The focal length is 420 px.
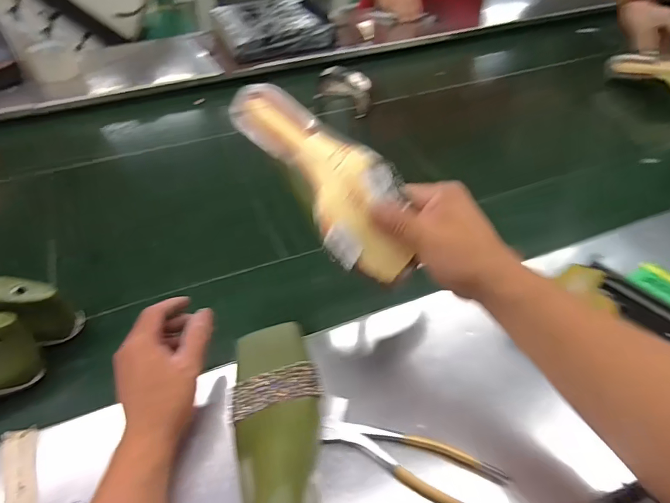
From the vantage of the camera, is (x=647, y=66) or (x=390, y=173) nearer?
(x=390, y=173)

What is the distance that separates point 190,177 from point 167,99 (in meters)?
0.218

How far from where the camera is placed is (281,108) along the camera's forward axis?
412 mm

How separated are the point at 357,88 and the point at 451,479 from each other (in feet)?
2.320

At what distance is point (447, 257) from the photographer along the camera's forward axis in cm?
35.1

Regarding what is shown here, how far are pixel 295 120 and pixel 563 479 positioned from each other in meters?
0.437

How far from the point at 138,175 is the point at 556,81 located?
42.73 inches

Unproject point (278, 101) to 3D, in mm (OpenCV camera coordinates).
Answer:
(-57, -145, 413)

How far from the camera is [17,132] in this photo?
934 mm

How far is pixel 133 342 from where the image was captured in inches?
14.34

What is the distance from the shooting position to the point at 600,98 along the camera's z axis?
1.112 m

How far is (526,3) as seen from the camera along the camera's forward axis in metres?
1.784

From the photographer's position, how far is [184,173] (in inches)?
35.52

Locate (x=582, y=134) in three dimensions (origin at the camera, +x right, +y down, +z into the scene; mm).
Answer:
(653, -309, 1200)

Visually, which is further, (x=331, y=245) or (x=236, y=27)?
(x=236, y=27)

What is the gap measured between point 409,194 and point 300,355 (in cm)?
17.7

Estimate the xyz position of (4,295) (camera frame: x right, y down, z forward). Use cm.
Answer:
(-35.1, 4.7, 41.6)

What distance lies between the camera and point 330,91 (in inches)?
36.73

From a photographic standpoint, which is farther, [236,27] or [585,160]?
[585,160]

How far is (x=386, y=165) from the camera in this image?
36.4cm

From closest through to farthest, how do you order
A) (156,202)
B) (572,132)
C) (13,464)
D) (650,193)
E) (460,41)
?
(13,464), (156,202), (650,193), (572,132), (460,41)

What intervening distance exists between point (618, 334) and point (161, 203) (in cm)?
81.6

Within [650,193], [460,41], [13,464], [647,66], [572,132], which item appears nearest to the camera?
[13,464]
